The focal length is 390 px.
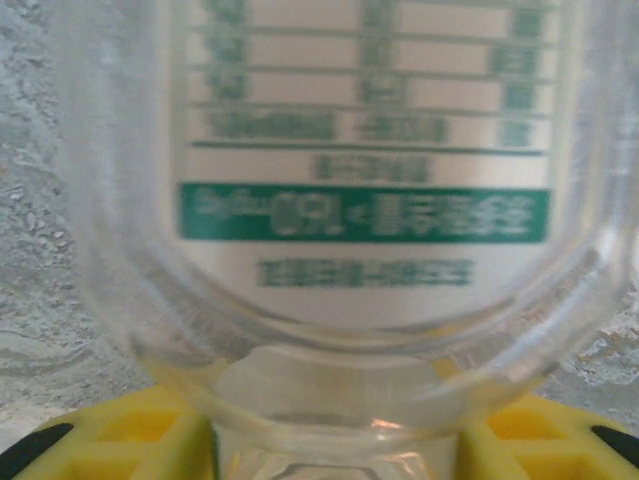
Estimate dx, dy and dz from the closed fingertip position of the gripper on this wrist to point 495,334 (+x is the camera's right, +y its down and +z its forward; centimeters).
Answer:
(4.0, -1.2, 0.2)

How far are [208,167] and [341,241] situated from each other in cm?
3.3

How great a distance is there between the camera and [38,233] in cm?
8.5

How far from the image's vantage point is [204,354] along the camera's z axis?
0.086 meters

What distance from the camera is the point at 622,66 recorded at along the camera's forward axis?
8.7 centimetres

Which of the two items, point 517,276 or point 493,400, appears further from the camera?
point 517,276

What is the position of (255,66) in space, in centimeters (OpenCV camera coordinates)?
(-1.4, -3.6, 8.1)

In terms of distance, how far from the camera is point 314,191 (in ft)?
0.283

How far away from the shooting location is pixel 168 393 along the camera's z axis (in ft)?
0.245

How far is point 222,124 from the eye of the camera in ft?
0.270

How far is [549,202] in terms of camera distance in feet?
0.302

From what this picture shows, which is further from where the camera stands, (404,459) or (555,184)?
(555,184)

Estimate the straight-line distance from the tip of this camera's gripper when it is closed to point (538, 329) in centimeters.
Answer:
5.4

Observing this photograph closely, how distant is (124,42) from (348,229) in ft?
0.198

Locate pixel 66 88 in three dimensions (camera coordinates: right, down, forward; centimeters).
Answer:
(-5.3, -3.1, 8.0)

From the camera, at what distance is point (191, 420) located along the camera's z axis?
0.065 meters

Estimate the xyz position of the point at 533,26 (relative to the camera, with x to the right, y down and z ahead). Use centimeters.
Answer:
(4.5, -4.6, 8.4)

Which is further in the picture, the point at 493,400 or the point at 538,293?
the point at 538,293

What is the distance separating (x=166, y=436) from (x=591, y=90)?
11.0cm

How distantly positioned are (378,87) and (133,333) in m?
0.078

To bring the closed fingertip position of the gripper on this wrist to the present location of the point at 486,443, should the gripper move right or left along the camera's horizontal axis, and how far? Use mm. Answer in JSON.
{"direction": "right", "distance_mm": 23}

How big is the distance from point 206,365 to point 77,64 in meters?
0.068

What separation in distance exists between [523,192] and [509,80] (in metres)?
0.025

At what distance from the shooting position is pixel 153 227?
3.33 inches
